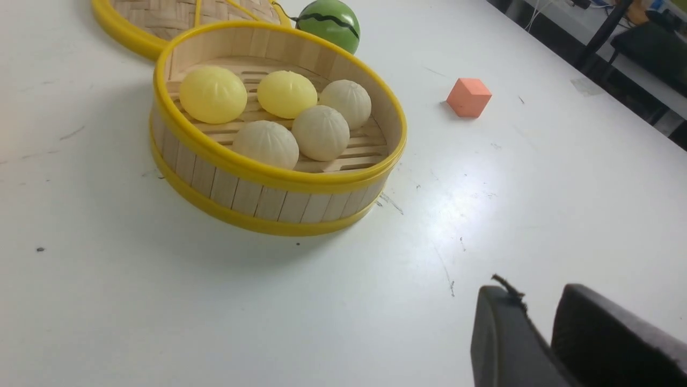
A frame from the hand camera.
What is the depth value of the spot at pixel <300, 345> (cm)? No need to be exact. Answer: About 33 cm from the camera.
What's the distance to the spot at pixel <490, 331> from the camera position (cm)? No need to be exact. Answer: The depth is 10 cm.
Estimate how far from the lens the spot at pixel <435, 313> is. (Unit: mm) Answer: It's about 392 mm away.
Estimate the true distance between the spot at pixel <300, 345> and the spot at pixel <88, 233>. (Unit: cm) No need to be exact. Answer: I get 17 cm.
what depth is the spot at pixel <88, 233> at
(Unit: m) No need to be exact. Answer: 0.34 m from the camera.
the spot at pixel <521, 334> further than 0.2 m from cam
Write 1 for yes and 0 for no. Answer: 0
